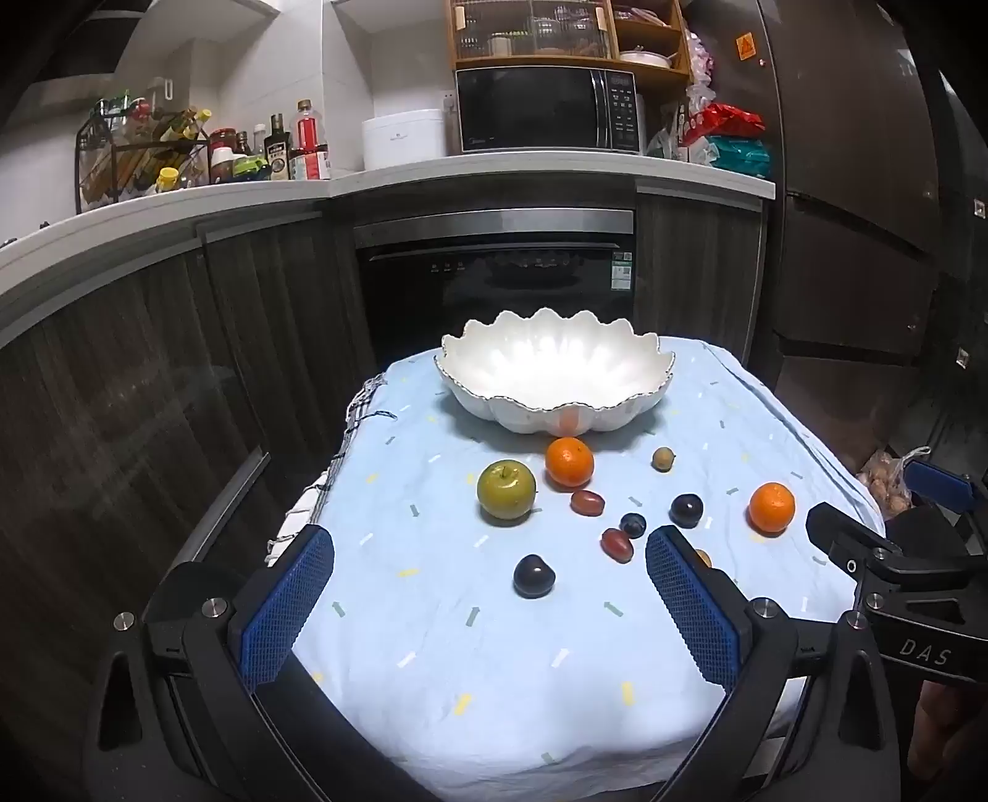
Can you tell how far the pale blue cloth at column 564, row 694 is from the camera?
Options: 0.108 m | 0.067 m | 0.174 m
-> 0.174 m
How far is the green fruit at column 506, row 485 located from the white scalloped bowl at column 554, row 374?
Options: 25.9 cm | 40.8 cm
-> 25.9 cm
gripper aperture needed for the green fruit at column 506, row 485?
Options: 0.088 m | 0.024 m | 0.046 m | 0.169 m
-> 0.046 m
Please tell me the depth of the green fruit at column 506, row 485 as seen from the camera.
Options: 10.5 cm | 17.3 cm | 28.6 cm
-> 28.6 cm
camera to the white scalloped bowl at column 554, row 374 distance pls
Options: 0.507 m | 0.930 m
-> 0.507 m
